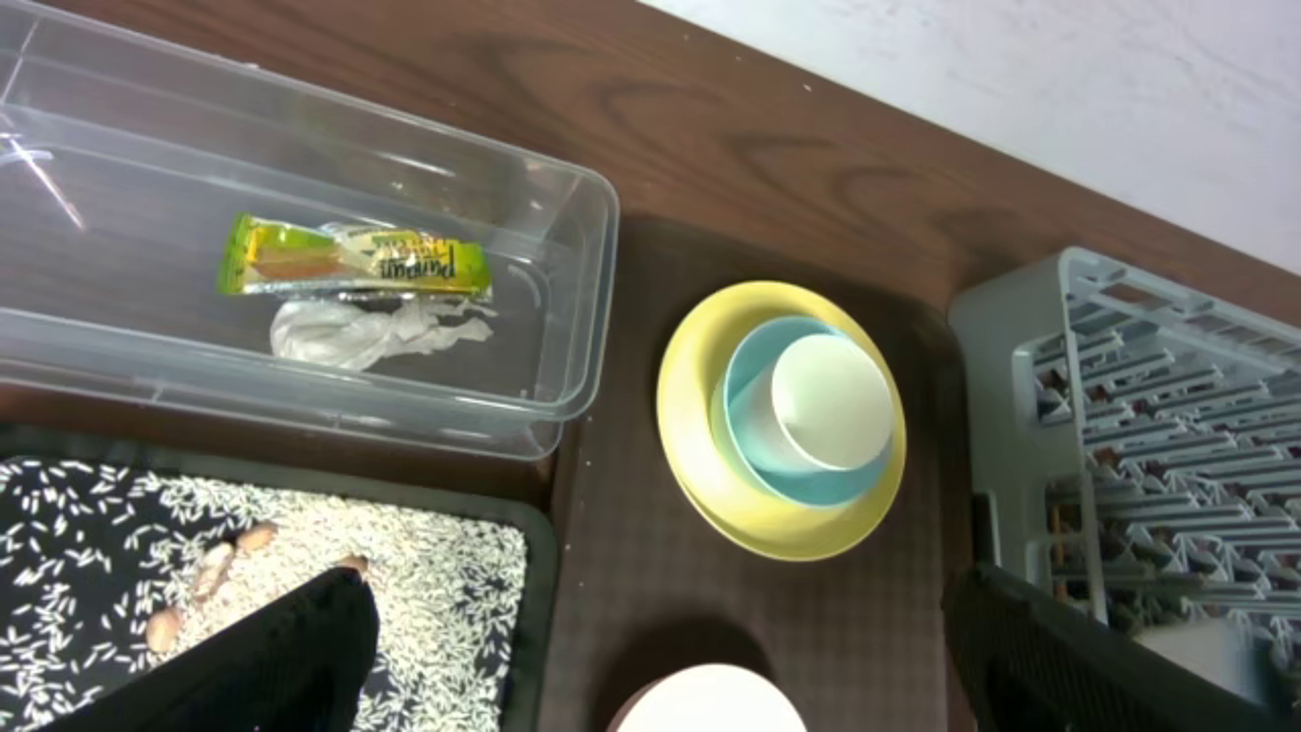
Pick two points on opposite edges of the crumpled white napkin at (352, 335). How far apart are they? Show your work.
Physical size ≈ 11.3 cm
Endpoints: (271, 335), (492, 335)
Apparent size = 492 - 271 = 221 px
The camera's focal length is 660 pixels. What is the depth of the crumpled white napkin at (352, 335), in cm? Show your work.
Depth = focal length · physical size / apparent size = 660 · 11.3 / 221 = 33.7 cm
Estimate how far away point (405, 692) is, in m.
0.329
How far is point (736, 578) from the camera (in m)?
0.409
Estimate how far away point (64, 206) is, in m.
0.340
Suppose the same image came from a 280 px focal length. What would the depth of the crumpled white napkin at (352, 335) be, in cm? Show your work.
Depth = focal length · physical size / apparent size = 280 · 11.3 / 221 = 14.3 cm
